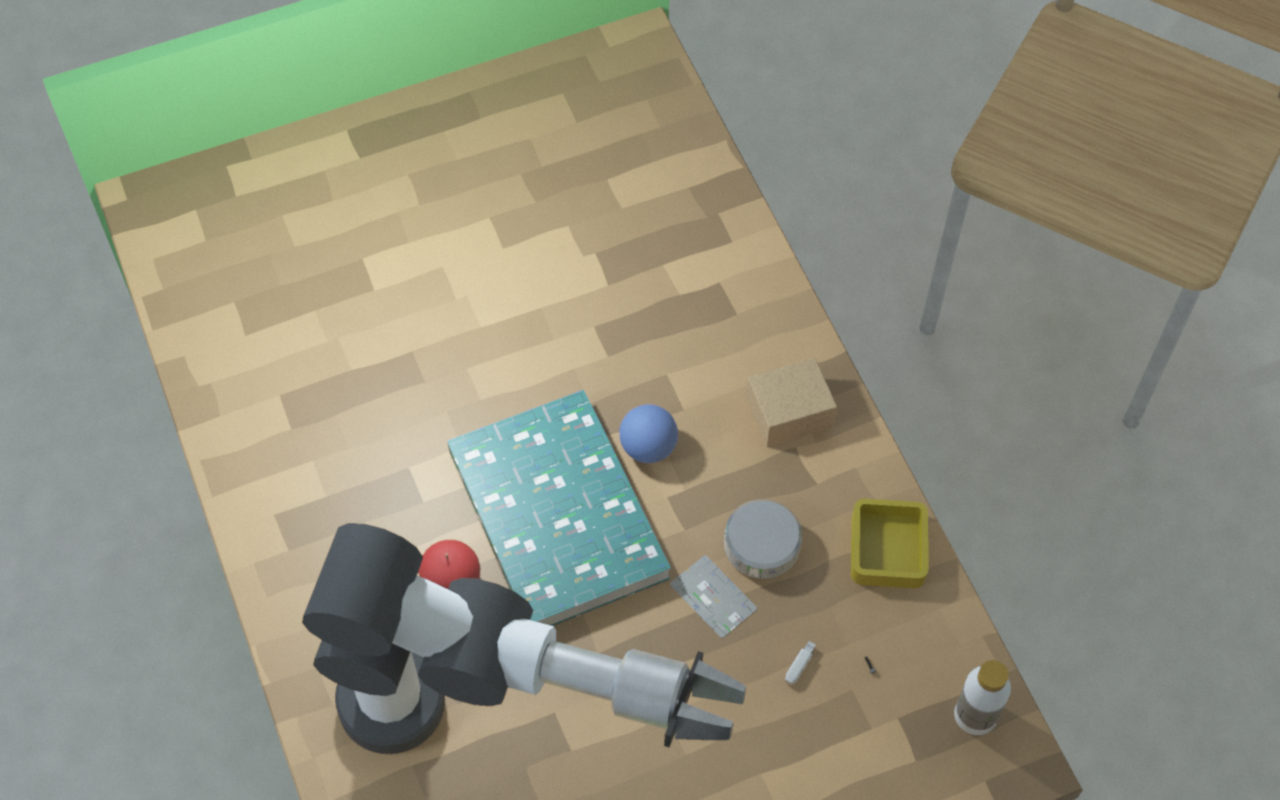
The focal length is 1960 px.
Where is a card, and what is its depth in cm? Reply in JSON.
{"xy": [713, 596], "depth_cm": 215.8}
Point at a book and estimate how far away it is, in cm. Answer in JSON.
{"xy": [558, 509], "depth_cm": 217.8}
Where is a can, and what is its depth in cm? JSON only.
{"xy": [762, 538], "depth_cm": 215.5}
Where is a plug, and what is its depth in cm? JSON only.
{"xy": [799, 664], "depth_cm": 210.7}
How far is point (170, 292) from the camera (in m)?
2.350
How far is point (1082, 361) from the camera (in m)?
3.388
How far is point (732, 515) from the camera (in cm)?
217.0
